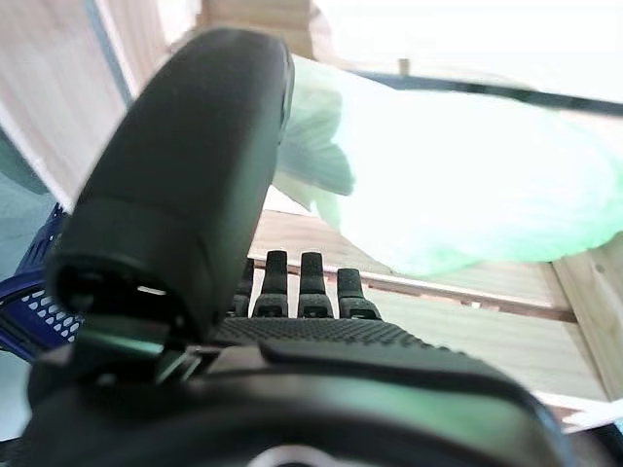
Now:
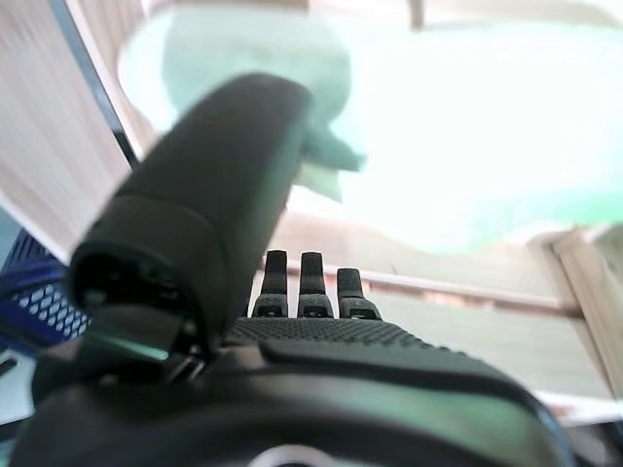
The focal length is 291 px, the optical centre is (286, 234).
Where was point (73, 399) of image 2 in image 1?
on the gripper
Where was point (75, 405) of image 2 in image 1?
on the gripper
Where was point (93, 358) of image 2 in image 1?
on the gripper
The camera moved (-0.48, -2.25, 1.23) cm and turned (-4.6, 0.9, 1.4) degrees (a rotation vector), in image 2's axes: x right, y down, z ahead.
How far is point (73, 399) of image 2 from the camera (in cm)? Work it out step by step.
In image 1: it moves with the camera, so can't triangulate
Depth ≈ 4.5 cm
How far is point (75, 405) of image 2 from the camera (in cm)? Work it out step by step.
In image 1: it moves with the camera, so can't triangulate
Depth ≈ 4.4 cm
